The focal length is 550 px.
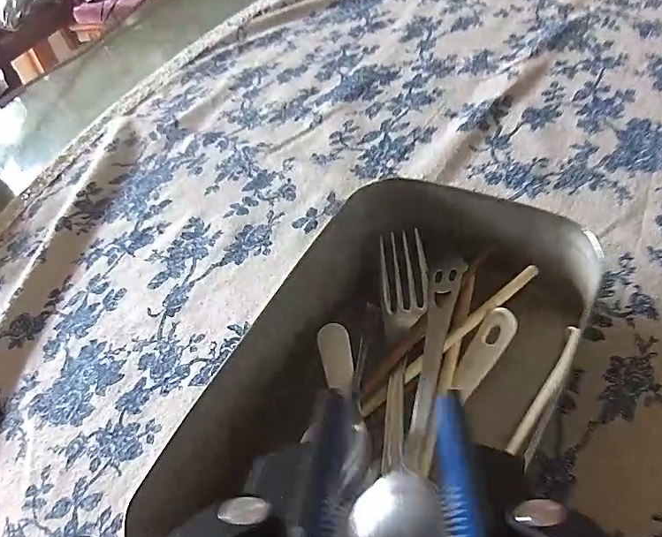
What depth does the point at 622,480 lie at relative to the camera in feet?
0.621

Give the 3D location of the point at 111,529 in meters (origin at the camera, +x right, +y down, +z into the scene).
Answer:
(-0.111, 0.127, 0.231)

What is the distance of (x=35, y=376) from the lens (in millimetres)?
309

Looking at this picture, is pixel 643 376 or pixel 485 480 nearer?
pixel 485 480

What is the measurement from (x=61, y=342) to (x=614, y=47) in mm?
484

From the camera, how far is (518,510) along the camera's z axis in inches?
3.16

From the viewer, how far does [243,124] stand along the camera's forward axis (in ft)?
1.418

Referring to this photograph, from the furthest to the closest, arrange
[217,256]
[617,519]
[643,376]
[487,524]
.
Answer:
[217,256], [643,376], [617,519], [487,524]

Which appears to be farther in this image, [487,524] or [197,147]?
[197,147]

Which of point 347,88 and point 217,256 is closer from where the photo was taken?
point 217,256

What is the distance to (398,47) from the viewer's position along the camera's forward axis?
0.460m

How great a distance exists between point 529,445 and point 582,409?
32 millimetres

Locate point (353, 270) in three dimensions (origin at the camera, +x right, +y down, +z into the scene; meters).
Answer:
(0.011, 0.001, 0.268)

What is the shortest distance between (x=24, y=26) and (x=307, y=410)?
1.719 meters

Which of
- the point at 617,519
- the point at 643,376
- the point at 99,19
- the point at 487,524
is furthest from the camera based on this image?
the point at 99,19

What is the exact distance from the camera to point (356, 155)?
0.367 m

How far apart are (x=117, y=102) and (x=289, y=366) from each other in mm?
427

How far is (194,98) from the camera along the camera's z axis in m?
0.489

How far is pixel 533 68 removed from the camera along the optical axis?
39.1 centimetres

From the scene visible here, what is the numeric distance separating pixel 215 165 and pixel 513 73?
24.0 centimetres

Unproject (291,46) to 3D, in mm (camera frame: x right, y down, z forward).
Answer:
(-43, -222, 514)

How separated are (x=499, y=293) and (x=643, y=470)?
0.104 meters

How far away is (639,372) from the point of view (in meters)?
0.217
